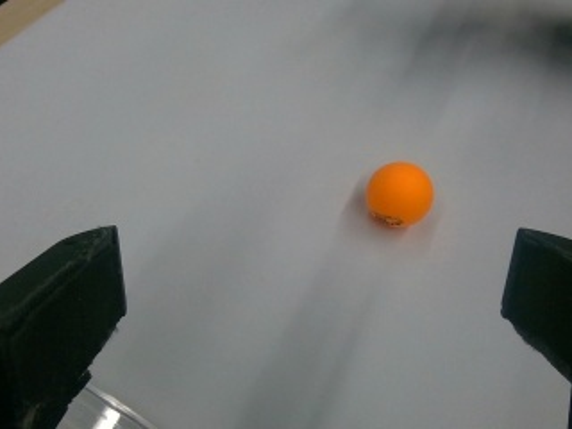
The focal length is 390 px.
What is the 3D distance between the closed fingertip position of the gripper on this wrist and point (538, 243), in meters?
0.06

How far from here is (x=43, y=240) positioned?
9.93 inches

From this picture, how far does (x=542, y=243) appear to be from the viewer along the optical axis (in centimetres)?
8.0

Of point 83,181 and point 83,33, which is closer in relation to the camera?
point 83,181

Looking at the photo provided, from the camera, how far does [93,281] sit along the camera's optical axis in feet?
0.24

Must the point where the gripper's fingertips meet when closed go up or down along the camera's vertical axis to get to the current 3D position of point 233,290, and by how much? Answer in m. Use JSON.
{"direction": "down", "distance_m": 0.038}

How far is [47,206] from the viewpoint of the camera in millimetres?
266

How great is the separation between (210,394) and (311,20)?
0.34 meters

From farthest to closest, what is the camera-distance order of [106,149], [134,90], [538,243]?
[134,90] > [106,149] > [538,243]

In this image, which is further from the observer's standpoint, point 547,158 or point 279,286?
point 547,158

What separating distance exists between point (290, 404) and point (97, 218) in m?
0.17

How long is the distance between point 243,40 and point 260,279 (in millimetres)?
242

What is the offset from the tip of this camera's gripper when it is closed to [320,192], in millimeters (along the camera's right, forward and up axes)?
(17, 158, 23)

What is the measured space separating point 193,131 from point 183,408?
19.7cm

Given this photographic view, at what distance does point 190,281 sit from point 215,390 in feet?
0.21

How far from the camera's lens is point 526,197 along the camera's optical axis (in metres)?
0.27

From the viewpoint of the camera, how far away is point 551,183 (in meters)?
0.27

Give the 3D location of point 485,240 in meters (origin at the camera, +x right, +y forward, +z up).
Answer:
(0.128, 0.251, -0.017)

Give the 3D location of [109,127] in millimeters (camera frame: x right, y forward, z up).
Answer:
(-140, 306, 69)

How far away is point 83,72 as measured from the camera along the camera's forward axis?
0.34 metres

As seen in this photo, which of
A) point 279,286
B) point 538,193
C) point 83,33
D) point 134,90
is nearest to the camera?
point 279,286

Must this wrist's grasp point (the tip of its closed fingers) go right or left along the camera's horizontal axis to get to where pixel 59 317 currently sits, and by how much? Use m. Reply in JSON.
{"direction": "left", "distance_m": 0.044}

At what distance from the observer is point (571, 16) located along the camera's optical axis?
1.241 feet

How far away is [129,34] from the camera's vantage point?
1.213 feet

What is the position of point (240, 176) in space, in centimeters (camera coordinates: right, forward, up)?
(-3.3, 28.0, 2.8)

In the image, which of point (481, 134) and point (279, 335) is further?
point (481, 134)

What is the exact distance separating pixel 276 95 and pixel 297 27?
0.10 metres
